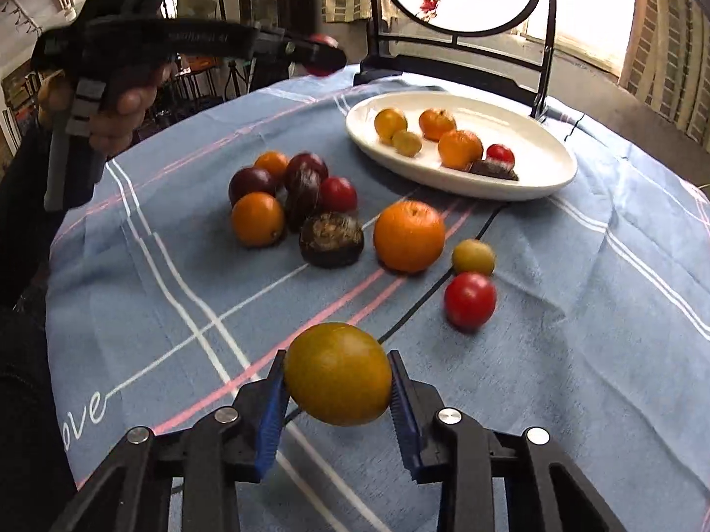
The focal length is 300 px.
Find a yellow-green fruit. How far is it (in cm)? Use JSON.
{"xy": [338, 372], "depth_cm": 8.9}
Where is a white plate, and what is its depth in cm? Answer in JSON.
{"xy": [546, 165], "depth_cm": 25.6}
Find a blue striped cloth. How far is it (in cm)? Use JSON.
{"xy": [158, 323], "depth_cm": 16.6}
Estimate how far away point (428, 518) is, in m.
0.097
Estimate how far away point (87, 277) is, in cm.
19.0
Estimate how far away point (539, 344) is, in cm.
14.2
